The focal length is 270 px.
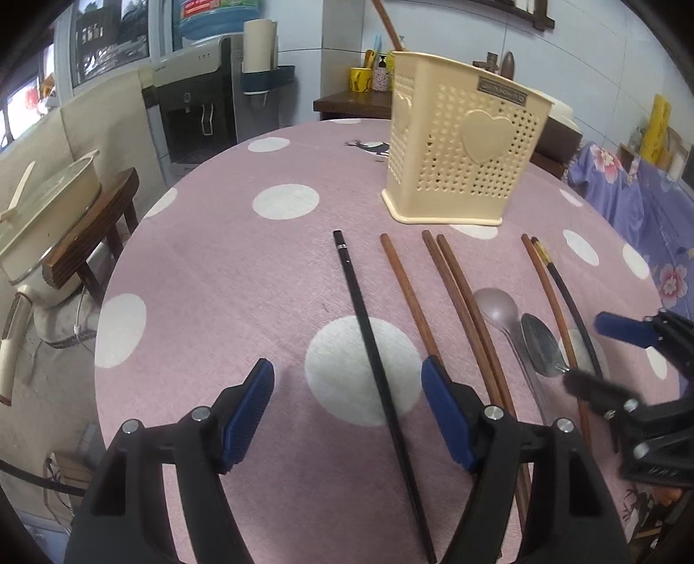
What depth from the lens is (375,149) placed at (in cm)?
36.4

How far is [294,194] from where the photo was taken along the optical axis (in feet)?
0.869

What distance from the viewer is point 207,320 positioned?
0.531 feet

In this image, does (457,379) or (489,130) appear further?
(489,130)

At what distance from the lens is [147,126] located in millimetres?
560

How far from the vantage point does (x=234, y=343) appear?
15.3cm

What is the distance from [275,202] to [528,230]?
288 millimetres

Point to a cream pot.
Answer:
(51, 204)

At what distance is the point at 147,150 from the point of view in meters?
0.606

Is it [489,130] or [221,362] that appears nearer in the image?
[221,362]

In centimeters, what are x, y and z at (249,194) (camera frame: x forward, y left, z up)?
(26.4, 10.8, 10.6)

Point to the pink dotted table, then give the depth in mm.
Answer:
(216,282), 183 mm

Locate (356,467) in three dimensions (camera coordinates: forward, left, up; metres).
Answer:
(0.112, -0.004, -0.088)

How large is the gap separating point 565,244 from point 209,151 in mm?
908

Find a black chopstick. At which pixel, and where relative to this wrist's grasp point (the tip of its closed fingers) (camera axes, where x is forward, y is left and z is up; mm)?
(373, 347), offset (24, -15, 2)

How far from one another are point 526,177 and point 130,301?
0.584 meters

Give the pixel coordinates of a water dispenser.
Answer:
[195, 109]

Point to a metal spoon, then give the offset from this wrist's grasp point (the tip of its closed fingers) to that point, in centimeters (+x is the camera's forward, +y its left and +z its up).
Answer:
(541,347), offset (2.5, -14.3, -0.7)

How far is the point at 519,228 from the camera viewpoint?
0.255 m

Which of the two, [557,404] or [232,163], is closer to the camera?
[557,404]

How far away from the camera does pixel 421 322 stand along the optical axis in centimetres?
16.7

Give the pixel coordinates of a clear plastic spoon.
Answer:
(498,308)

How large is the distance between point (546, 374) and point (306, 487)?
17.0 cm
